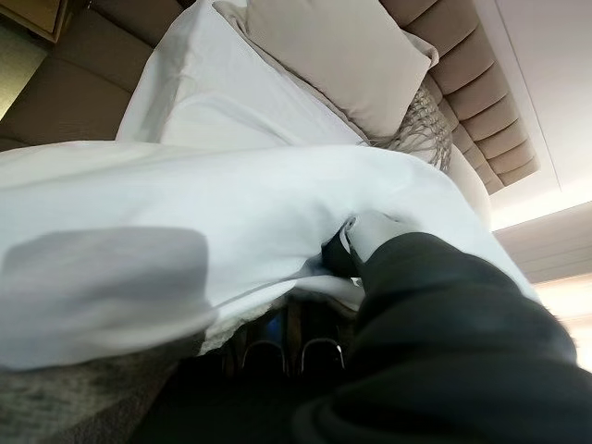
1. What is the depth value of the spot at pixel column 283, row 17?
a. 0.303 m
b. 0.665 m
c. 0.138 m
b.
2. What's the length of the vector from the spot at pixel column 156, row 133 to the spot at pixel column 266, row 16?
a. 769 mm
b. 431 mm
b.
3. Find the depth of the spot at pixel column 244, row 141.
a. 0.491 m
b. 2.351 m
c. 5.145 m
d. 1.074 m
a.
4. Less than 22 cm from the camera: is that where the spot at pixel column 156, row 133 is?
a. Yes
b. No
b.
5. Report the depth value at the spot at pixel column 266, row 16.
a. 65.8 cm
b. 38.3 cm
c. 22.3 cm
a.
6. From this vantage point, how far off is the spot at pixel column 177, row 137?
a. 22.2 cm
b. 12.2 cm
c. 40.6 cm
c.
